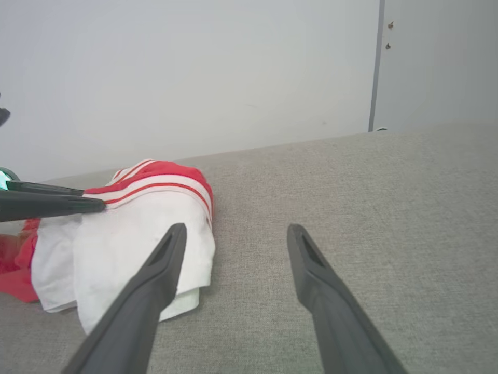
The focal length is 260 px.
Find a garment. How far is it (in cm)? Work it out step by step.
Location: (95, 247)
Edge pixels: (31, 259), (211, 230)
Size in pixels = sqrt((211 - 31)^2 + (259 - 230)^2) = 182 px
Actual size: about 13.8 cm
Distance from the camera = focal length * actual size / size in pixels = 260 * 13.8 / 182 = 19.7 cm
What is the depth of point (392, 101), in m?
0.56
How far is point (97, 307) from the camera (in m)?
0.17
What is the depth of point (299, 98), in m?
0.56
